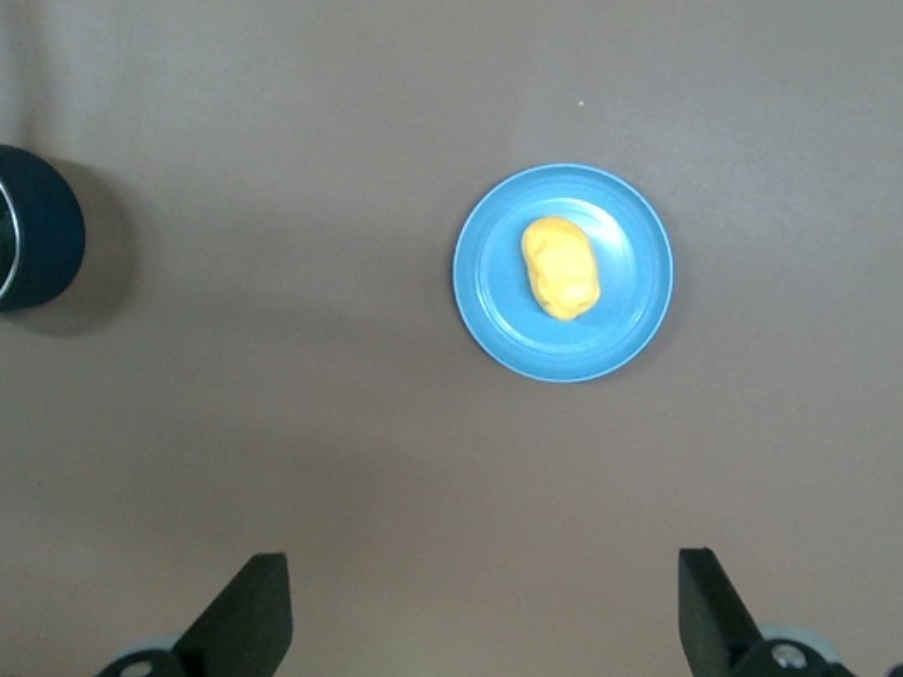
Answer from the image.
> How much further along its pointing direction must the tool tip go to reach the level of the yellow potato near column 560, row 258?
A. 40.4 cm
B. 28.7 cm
A
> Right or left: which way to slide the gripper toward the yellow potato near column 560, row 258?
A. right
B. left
A
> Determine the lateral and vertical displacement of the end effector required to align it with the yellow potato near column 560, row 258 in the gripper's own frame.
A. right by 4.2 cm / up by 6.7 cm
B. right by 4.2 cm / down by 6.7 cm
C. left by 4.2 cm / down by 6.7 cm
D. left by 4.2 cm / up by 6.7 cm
A
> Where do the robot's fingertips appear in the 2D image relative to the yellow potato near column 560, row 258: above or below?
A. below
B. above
A
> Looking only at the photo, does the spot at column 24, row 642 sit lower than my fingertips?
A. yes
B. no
A
